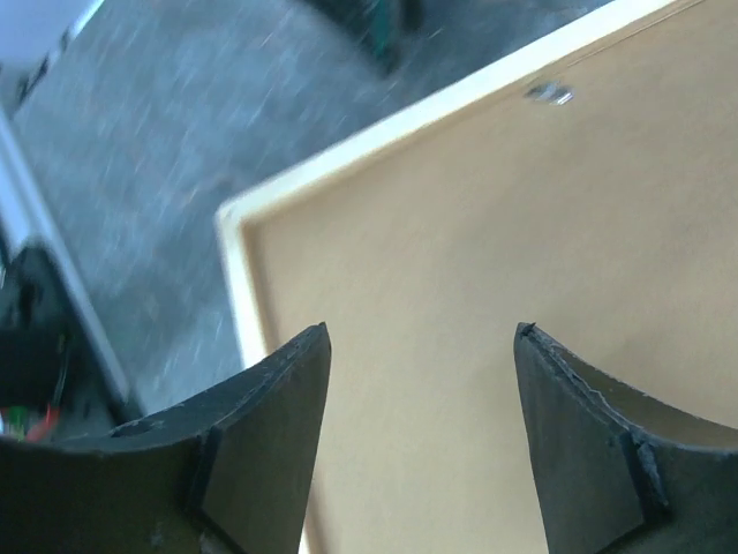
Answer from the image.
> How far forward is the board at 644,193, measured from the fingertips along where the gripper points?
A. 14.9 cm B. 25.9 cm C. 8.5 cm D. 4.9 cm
C
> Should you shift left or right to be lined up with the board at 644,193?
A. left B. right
B
